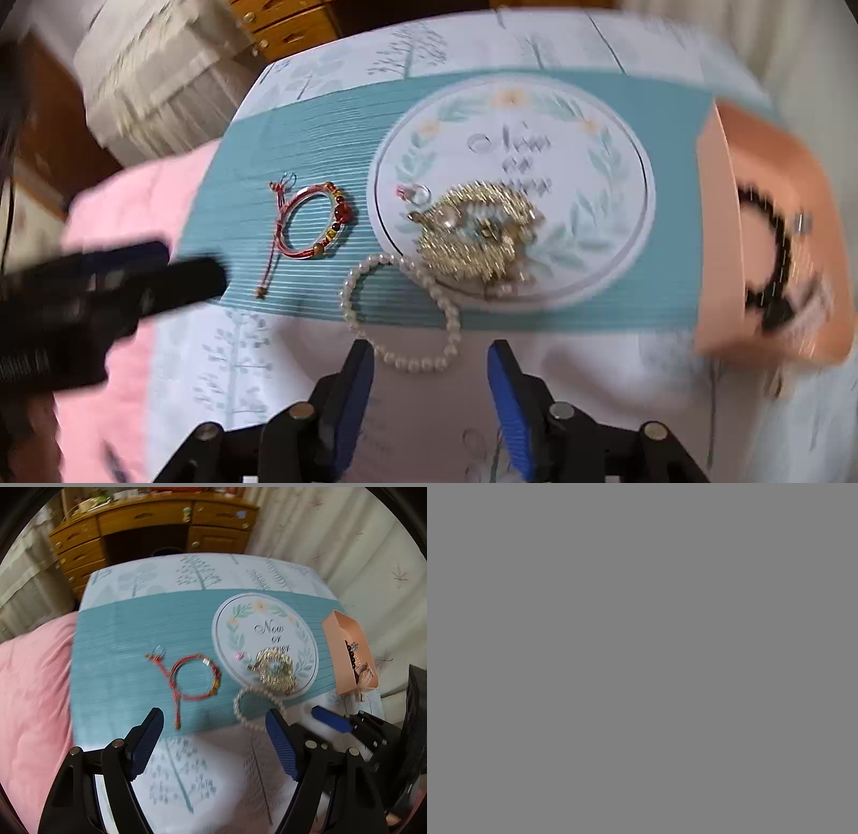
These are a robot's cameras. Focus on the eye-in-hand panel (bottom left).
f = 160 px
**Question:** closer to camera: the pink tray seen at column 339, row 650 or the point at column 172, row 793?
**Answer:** Pretty sure it's the point at column 172, row 793.

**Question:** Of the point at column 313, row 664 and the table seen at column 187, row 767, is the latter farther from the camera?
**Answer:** nope

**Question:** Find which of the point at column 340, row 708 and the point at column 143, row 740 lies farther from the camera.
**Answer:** My answer is the point at column 340, row 708.

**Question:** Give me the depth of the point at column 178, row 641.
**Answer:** 22.9 centimetres, roughly.

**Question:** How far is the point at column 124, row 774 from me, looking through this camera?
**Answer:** The camera is 5.3 centimetres from the point at column 124, row 774.

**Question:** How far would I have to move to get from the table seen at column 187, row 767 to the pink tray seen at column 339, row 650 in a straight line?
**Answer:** Straight line: 33.0 centimetres.

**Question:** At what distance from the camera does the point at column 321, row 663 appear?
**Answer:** 26.3 centimetres or so.

